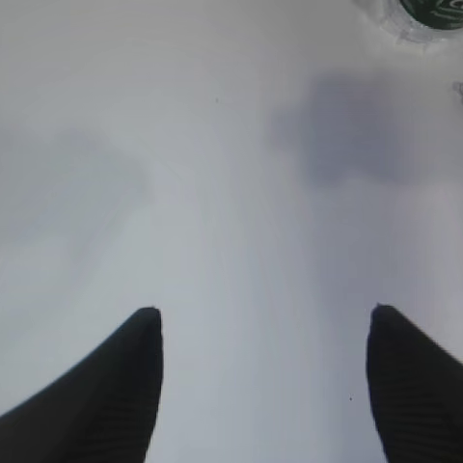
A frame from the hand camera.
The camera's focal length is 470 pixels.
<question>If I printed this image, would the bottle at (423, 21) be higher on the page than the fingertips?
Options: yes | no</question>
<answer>yes</answer>
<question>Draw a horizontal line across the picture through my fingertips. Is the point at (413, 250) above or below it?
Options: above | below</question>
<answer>above</answer>
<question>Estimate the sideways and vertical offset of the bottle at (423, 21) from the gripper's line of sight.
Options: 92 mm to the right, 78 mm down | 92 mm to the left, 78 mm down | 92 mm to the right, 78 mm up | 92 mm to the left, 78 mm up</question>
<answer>92 mm to the right, 78 mm up</answer>
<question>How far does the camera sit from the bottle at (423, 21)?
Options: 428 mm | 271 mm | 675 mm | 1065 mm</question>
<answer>271 mm</answer>
